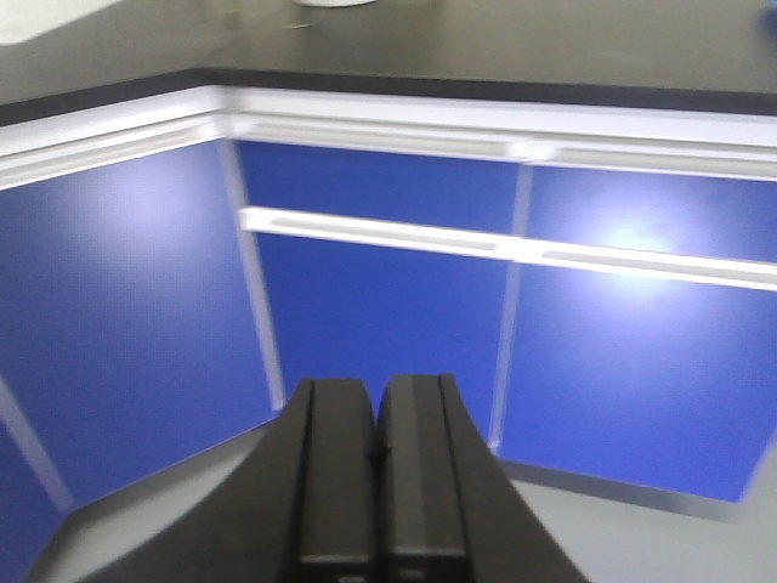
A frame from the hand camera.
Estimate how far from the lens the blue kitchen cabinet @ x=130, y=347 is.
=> The distance from the camera to the blue kitchen cabinet @ x=130, y=347 is 87.4cm.
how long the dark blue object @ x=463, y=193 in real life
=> Measured along its longest side, the dark blue object @ x=463, y=193 is about 36.6cm.
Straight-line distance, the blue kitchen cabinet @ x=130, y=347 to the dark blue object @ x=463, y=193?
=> The direct distance between the blue kitchen cabinet @ x=130, y=347 and the dark blue object @ x=463, y=193 works out to 52.5cm.
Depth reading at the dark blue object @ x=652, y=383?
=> The camera sees the dark blue object @ x=652, y=383 at a depth of 86.6cm.
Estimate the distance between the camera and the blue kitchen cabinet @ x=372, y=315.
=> In camera coordinates, the blue kitchen cabinet @ x=372, y=315 has a depth of 92.6cm.
